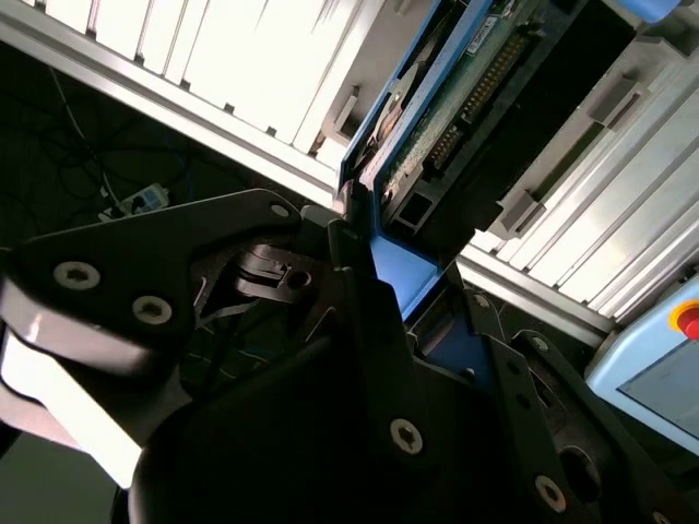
Prompt: The spot at pixel (x=60, y=23) and the spot at pixel (x=685, y=320): which one is nearer to the camera?
Response: The spot at pixel (x=60, y=23)

Prompt: Work out how far the spot at pixel (x=64, y=144) is from the camera's viewpoint. [mm]
Response: 1223 millimeters

Prompt: Length of the straight line joining the spot at pixel (x=685, y=320) and the spot at pixel (x=647, y=105) (mm)?
Response: 199 millimeters

